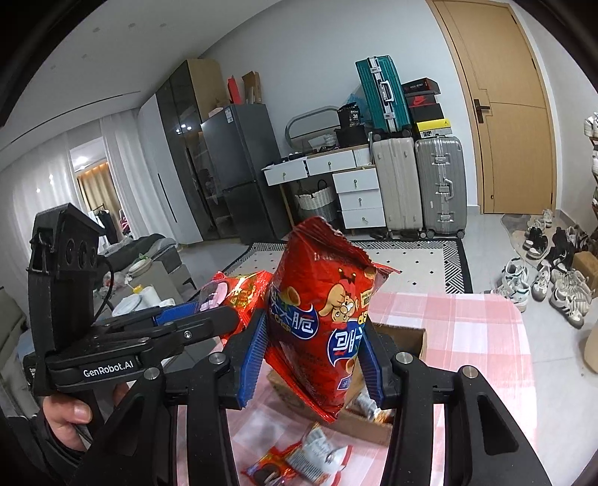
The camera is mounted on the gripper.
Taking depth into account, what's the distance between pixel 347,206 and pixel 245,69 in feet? 6.8ft
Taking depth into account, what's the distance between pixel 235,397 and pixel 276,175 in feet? 6.7ft
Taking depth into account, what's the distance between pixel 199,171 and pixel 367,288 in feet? 9.7ft
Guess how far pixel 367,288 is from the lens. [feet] 0.3ft
